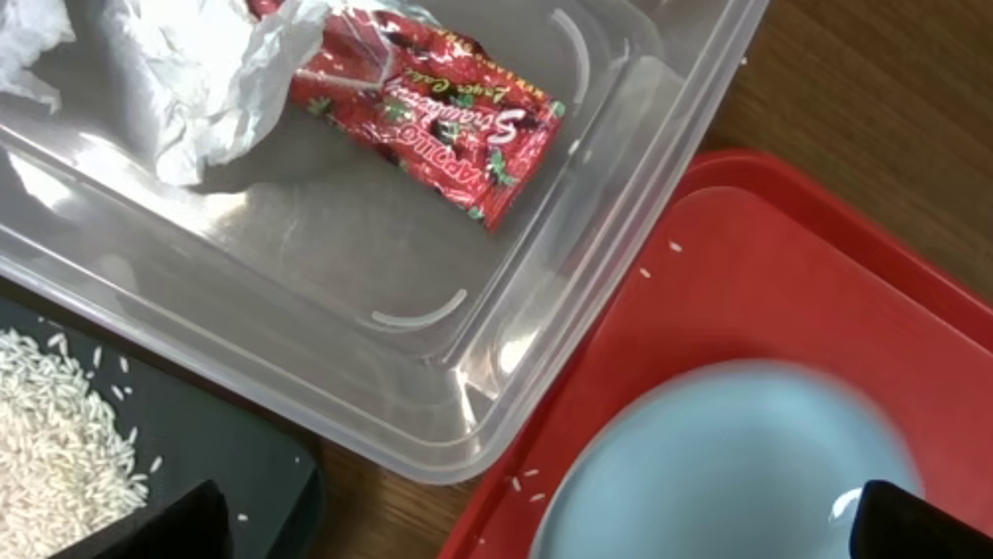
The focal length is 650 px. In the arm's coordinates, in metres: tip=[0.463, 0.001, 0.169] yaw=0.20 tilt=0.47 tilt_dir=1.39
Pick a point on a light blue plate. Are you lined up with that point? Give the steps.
Light blue plate: pixel (692, 544)
Spot straight below the gripper: (490, 408)
Error right in the picture ≈ 0.091 m
Error up in the picture ≈ -0.076 m
Picture right, in the arm's axes = (cos(yaw), sin(yaw)) = (cos(0.20), sin(0.20)) = (0.980, 0.199)
Picture up, in the arm's axes = (-sin(yaw), cos(yaw)) = (-0.199, 0.980)
Move = error right × picture right + error up × picture up = 0.091 × (0.980, 0.199) + (-0.076) × (-0.199, 0.980) = (0.104, -0.056) m
New position = tip + move = (0.463, 0.001) + (0.104, -0.056) = (0.567, -0.055) m
Length of the move = √(0.104² + (-0.056)²) = 0.118 m
Lined up (within 0.02 m)? 0.118 ≥ 0.02, so no
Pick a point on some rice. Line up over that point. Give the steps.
Rice: pixel (22, 460)
Spot straight below the gripper: (490, 408)
Error right in the picture ≈ -0.166 m
Error up in the picture ≈ -0.036 m
Picture right, in the arm's axes = (cos(yaw), sin(yaw)) = (cos(0.20), sin(0.20)) = (0.980, 0.199)
Picture up, in the arm's axes = (-sin(yaw), cos(yaw)) = (-0.199, 0.980)
Move = error right × picture right + error up × picture up = -0.166 × (0.980, 0.199) + (-0.036) × (-0.199, 0.980) = (-0.156, -0.068) m
New position = tip + move = (0.463, 0.001) + (-0.156, -0.068) = (0.307, -0.067) m
Length of the move = √((-0.156)² + (-0.068)²) = 0.170 m
Lined up already (within 0.02 m)? 0.170 ≥ 0.02, so no
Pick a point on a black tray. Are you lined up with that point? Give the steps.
Black tray: pixel (217, 445)
Spot straight below the gripper: (490, 408)
Error right in the picture ≈ -0.098 m
Error up in the picture ≈ -0.032 m
Picture right, in the arm's axes = (cos(yaw), sin(yaw)) = (cos(0.20), sin(0.20)) = (0.980, 0.199)
Picture up, in the arm's axes = (-sin(yaw), cos(yaw)) = (-0.199, 0.980)
Move = error right × picture right + error up × picture up = -0.098 × (0.980, 0.199) + (-0.032) × (-0.199, 0.980) = (-0.090, -0.051) m
New position = tip + move = (0.463, 0.001) + (-0.090, -0.051) = (0.373, -0.050) m
Length of the move = √((-0.090)² + (-0.051)²) = 0.103 m
Lined up (within 0.02 m)? 0.103 ≥ 0.02, so no
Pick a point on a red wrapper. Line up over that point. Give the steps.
Red wrapper: pixel (401, 80)
Spot straight below the gripper: (490, 408)
Error right in the picture ≈ -0.027 m
Error up in the picture ≈ 0.105 m
Picture right, in the arm's axes = (cos(yaw), sin(yaw)) = (cos(0.20), sin(0.20)) = (0.980, 0.199)
Picture up, in the arm's axes = (-sin(yaw), cos(yaw)) = (-0.199, 0.980)
Move = error right × picture right + error up × picture up = -0.027 × (0.980, 0.199) + 0.105 × (-0.199, 0.980) = (-0.047, 0.098) m
New position = tip + move = (0.463, 0.001) + (-0.047, 0.098) = (0.416, 0.099) m
Length of the move = √((-0.047)² + 0.098²) = 0.109 m
Lined up already (within 0.02 m)? 0.109 ≥ 0.02, so no
